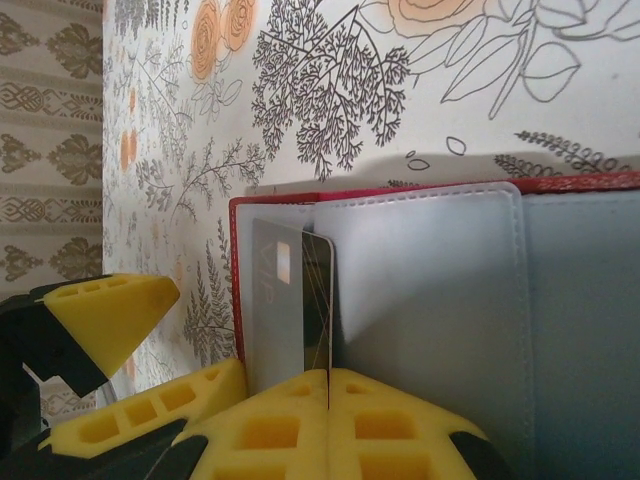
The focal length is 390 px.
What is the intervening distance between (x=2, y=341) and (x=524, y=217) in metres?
0.218

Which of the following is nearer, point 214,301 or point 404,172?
point 404,172

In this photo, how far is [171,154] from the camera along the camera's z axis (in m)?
0.244

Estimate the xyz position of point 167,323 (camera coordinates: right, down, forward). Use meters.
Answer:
(-0.104, 0.056, 0.260)

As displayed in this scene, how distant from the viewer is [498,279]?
6.9cm

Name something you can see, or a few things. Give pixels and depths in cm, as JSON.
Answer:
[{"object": "black credit card", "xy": [317, 300], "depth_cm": 10.9}]

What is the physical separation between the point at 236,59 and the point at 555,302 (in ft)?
0.505

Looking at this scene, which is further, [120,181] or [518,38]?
[120,181]

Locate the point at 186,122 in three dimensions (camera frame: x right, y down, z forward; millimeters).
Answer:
(-77, -66, 220)

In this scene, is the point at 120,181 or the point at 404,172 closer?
the point at 404,172

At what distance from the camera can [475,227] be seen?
7.1cm

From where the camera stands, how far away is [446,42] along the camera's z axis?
3.24 inches

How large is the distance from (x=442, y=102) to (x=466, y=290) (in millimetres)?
40

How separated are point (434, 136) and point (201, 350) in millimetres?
172

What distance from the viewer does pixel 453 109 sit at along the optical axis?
8.1cm

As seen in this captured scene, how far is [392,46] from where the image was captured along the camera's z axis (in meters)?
0.094

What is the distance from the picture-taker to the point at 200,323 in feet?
0.684

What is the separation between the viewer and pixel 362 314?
9.6 cm
